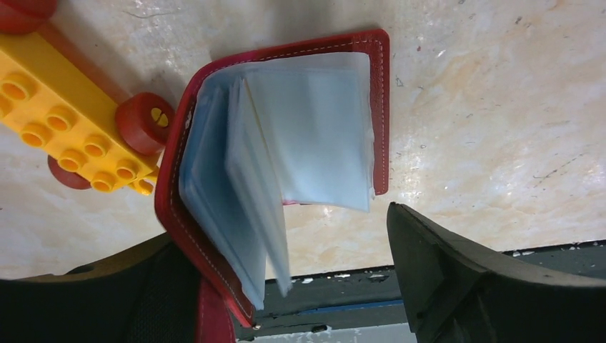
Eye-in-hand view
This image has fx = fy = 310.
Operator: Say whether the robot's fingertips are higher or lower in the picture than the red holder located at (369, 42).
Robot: In the picture, the robot's fingertips appear lower than the red holder located at (369, 42).
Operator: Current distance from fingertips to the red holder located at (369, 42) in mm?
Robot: Close to 81 mm.
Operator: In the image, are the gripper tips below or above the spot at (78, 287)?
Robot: The gripper tips appear above the spot at (78, 287) in the image.
